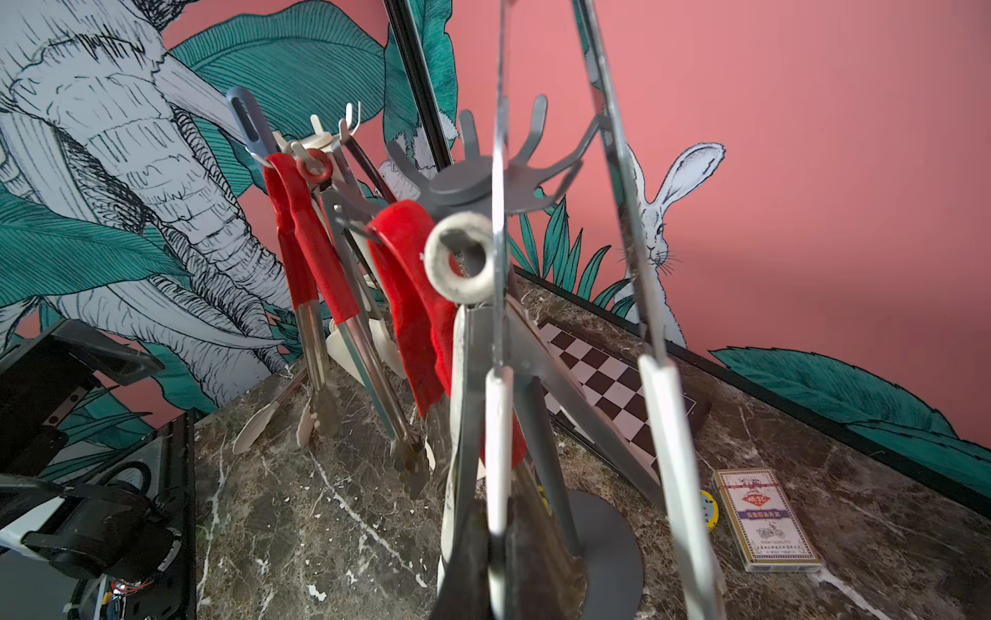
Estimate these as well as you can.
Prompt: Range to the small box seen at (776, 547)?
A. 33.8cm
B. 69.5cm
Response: A

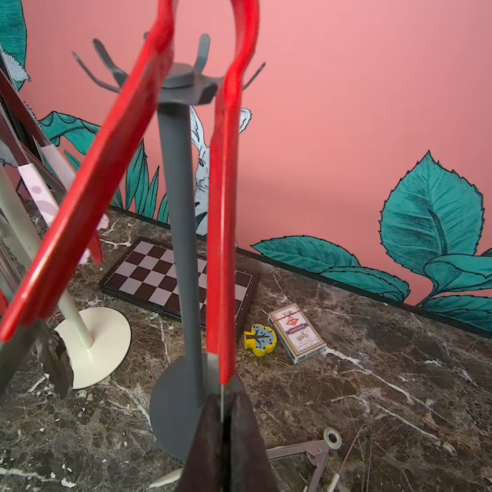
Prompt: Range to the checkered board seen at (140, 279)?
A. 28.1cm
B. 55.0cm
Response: B

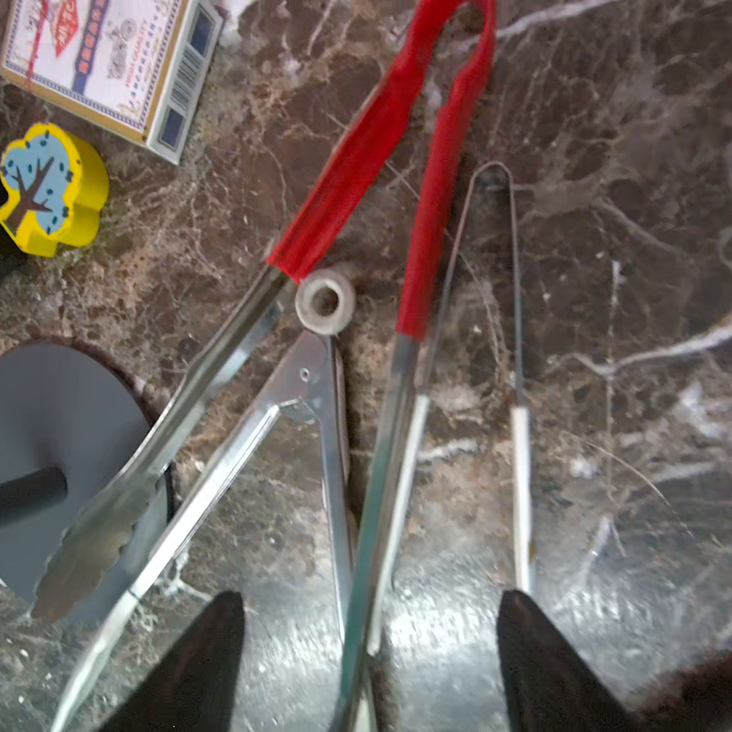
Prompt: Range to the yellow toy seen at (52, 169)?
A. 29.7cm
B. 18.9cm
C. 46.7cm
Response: B

